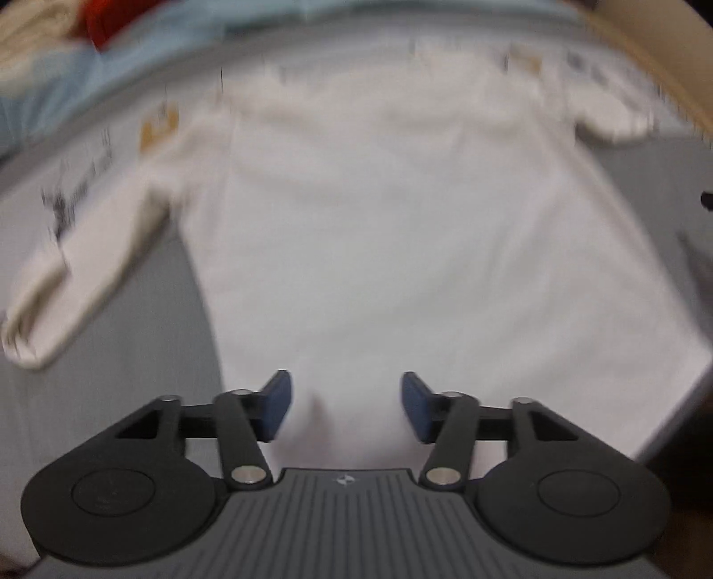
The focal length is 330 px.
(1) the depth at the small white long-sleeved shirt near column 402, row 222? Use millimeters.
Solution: I'd estimate 264 mm.
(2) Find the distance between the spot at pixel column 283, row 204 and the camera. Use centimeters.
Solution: Looks like 28.1 cm.
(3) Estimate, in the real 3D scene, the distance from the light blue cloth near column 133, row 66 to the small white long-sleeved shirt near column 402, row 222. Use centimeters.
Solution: About 68.7 cm apart.
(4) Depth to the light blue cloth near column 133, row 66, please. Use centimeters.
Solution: Looks like 46.1 cm.
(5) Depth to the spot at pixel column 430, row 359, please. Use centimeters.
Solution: About 21.6 cm.
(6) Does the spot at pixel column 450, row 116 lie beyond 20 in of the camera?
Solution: no
